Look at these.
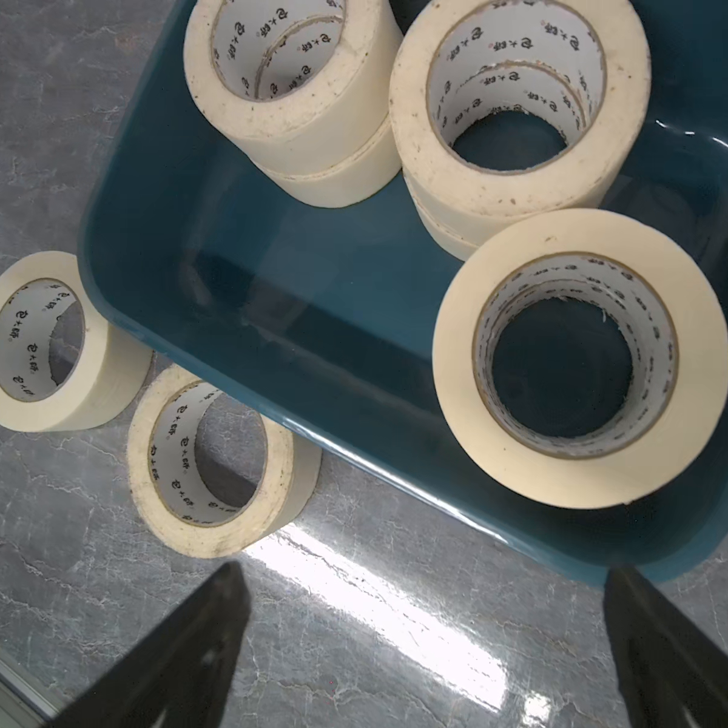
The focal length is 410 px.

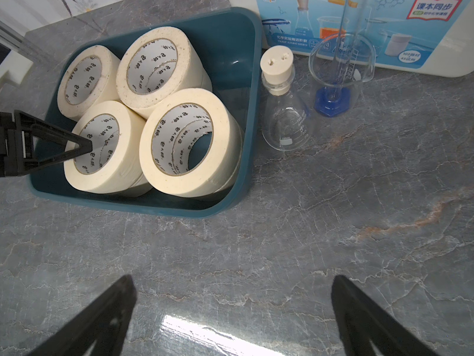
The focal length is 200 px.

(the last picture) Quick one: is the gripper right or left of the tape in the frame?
Right.
